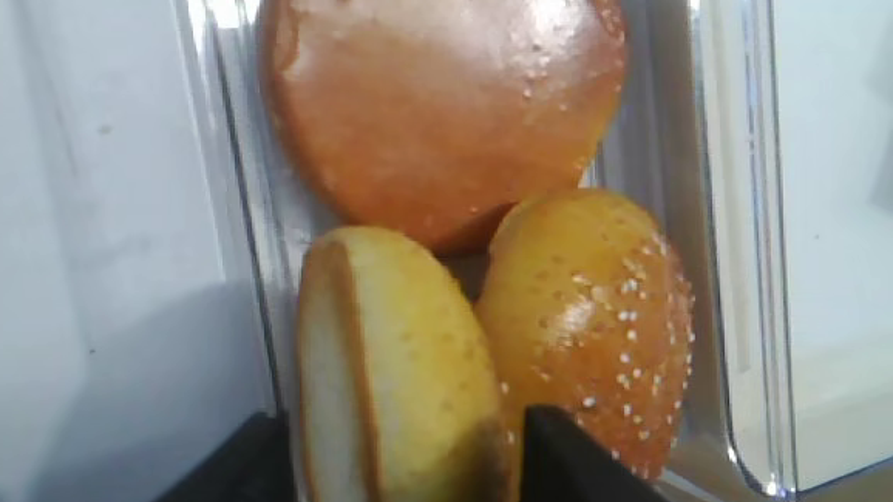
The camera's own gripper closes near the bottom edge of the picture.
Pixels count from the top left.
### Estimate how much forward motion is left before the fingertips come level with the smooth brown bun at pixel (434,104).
8.3 cm

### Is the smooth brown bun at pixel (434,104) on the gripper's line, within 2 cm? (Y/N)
N

